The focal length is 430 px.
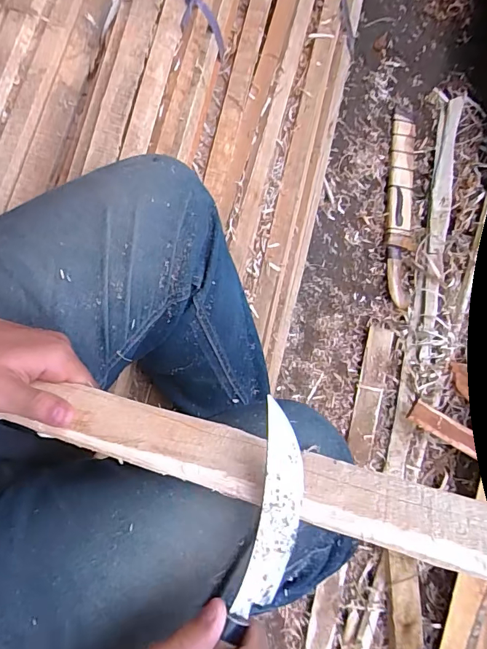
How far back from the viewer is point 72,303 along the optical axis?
0.363m

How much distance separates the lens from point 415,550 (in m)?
0.236

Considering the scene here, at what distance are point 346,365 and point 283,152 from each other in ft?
1.529

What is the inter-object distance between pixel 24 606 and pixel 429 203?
104.8cm

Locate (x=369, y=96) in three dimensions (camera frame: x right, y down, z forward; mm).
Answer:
(292, -529, 994)

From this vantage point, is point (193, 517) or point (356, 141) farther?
point (356, 141)

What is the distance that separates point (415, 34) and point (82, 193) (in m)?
1.044

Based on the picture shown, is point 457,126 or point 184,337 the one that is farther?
point 457,126

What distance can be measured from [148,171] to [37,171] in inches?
10.36

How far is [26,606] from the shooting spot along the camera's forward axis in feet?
0.846

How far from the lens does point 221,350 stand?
0.486 m

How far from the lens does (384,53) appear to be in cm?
100.8

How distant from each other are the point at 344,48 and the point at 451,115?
379mm

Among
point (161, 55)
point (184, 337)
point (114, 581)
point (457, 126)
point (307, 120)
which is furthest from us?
point (457, 126)

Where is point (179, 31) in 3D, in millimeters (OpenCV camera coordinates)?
(-80, -367, 536)

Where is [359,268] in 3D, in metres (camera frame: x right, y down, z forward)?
(0.258, -0.124, 0.954)

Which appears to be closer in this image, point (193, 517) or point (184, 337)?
point (193, 517)

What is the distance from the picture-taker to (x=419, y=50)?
3.394 ft

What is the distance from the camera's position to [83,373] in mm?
321

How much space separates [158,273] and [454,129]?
977 mm

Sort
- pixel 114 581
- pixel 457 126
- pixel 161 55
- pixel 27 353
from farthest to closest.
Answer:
pixel 457 126 > pixel 161 55 > pixel 27 353 > pixel 114 581

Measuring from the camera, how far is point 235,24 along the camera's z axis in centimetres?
66.0

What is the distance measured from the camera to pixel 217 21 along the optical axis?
58.3cm
